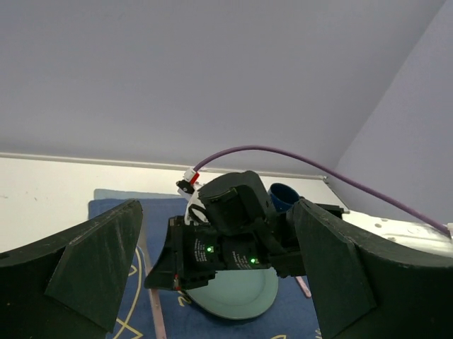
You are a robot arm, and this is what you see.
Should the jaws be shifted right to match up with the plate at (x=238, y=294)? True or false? True.
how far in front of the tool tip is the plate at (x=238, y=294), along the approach 7.0 centimeters.
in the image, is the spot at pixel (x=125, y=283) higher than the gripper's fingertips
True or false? False.
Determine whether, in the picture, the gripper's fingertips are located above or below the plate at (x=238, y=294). Above.
